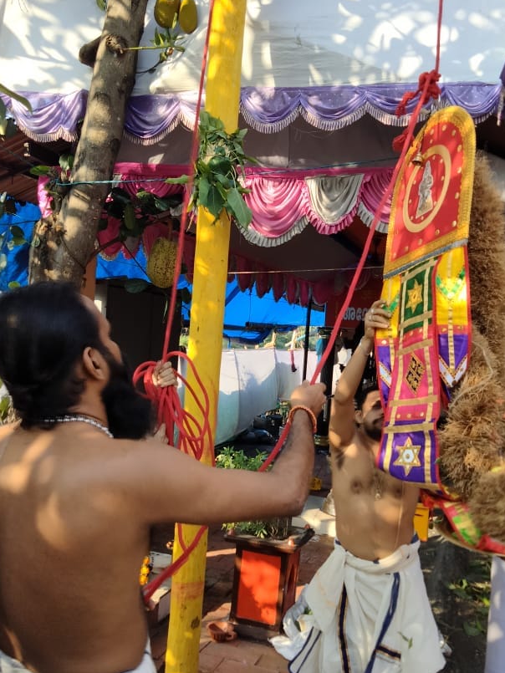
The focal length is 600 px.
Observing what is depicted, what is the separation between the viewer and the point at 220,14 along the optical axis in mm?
3092

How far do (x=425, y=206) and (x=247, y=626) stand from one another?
3.20 meters

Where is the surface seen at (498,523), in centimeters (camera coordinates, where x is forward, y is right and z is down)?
(146, 61, 47)

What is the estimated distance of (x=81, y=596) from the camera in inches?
51.6

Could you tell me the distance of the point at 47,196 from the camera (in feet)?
12.6

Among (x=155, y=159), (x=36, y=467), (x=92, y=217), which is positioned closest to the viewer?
(x=36, y=467)

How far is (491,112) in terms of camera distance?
2952 mm

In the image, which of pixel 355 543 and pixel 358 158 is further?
pixel 358 158

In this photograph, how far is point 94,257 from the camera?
4.24m

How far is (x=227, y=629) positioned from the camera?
154 inches

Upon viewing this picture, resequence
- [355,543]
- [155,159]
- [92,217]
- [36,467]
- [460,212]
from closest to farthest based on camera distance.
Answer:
[36,467] → [460,212] → [355,543] → [92,217] → [155,159]

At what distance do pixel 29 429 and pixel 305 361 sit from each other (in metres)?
8.12

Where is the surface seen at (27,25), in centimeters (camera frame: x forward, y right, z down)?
(397, -146, -202)

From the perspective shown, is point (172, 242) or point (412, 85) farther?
point (172, 242)

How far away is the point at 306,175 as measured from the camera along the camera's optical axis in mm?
3753

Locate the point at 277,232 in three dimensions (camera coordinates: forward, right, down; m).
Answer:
(3.86, 0.16, -0.67)

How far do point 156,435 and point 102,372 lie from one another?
893 millimetres

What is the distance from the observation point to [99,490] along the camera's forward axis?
4.19 feet

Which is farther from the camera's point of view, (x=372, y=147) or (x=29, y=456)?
(x=372, y=147)

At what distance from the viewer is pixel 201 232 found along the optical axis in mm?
3105

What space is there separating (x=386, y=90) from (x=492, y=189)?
61.1 inches

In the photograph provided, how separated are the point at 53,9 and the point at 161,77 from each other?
993mm

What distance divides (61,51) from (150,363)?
8.75ft
